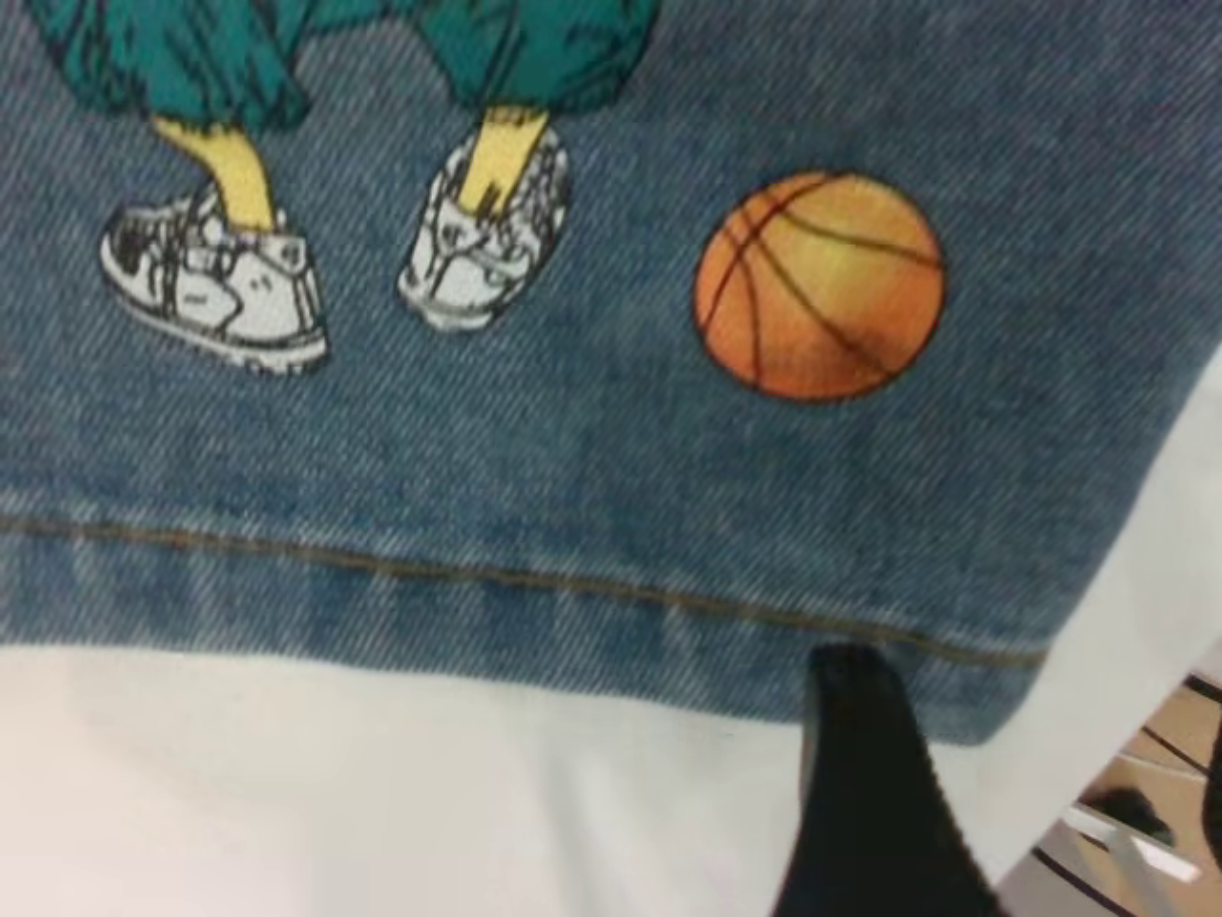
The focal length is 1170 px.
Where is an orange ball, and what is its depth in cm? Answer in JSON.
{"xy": [821, 287], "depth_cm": 13.6}
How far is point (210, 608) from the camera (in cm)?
15.2
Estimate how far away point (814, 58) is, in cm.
12.4
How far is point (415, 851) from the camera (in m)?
0.19
